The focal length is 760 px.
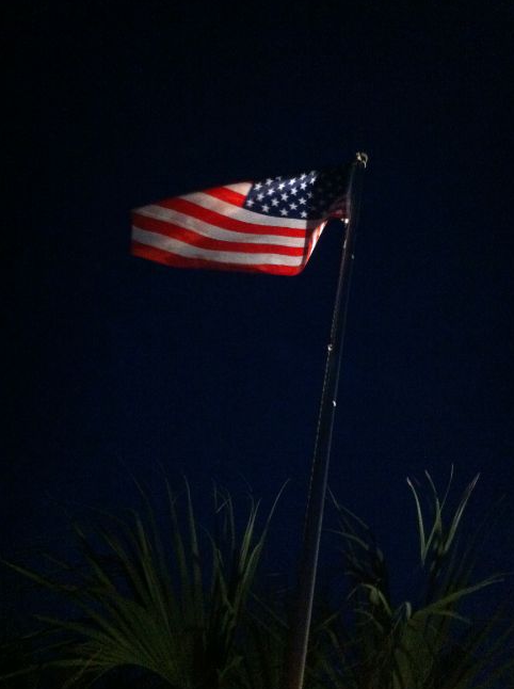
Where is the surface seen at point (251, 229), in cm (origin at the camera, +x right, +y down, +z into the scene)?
(-3, -68, 444)

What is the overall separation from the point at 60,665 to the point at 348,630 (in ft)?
6.05

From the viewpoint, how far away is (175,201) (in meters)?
4.37

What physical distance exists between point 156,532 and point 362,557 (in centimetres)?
154

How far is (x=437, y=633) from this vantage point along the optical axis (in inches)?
155

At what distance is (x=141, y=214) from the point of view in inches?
170

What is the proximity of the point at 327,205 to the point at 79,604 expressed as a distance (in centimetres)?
255

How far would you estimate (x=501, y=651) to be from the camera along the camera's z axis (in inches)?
159

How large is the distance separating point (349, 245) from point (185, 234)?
94cm

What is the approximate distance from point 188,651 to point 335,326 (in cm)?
185

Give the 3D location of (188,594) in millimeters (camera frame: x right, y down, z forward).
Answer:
(-351, 1278, 3884)

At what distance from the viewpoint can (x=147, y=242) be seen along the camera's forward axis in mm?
4332

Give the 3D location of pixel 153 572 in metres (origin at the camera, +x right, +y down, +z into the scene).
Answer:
(-0.53, 1.15, 3.85)

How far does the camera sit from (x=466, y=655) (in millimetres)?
3875

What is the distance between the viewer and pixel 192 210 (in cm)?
438

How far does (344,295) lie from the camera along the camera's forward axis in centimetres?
419

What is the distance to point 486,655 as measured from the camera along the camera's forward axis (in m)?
3.91

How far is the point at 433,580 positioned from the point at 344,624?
0.85 meters
